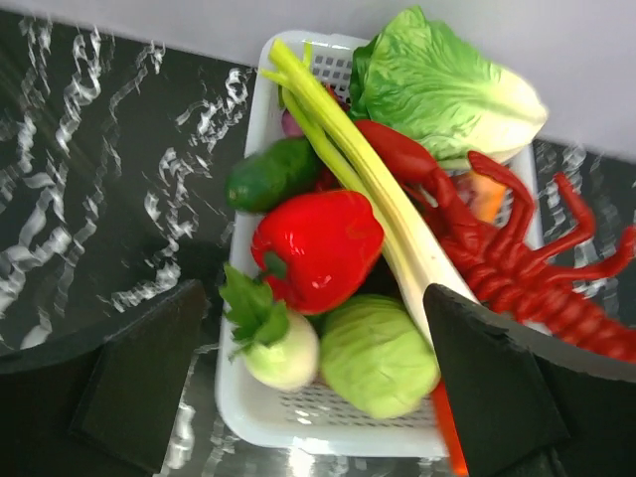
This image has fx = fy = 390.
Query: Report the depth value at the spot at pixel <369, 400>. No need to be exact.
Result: Looks like 274 mm.
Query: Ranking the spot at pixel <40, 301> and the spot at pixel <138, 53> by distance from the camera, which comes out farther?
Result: The spot at pixel <138, 53> is more distant.
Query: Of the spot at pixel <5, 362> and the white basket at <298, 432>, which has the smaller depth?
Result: The spot at pixel <5, 362> is closer to the camera.
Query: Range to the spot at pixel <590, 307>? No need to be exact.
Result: The depth is 273 mm.
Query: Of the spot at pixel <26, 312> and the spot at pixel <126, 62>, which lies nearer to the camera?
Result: The closer one is the spot at pixel <26, 312>.
